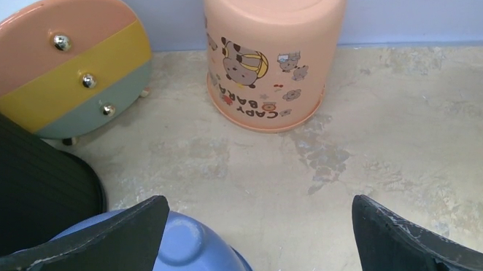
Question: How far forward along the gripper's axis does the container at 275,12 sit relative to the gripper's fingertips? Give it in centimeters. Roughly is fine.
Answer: 32 cm

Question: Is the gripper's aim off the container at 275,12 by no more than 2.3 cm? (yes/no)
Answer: No

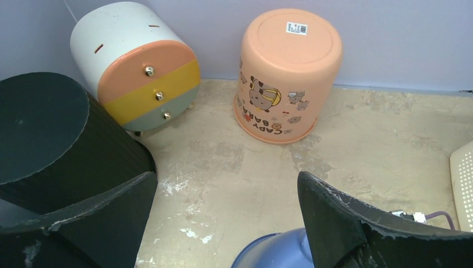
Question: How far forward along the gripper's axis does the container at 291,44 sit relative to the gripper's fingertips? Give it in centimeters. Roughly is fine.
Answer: 36 cm

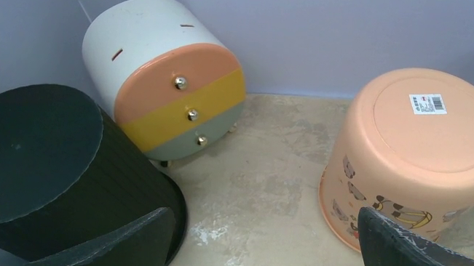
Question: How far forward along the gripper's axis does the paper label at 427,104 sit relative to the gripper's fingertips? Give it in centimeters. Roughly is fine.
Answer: 24 cm

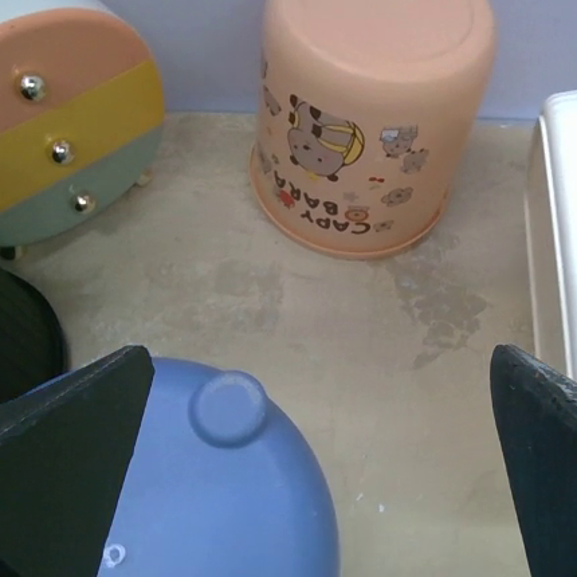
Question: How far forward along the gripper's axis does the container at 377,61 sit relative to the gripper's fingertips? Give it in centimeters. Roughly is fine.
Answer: 34 cm

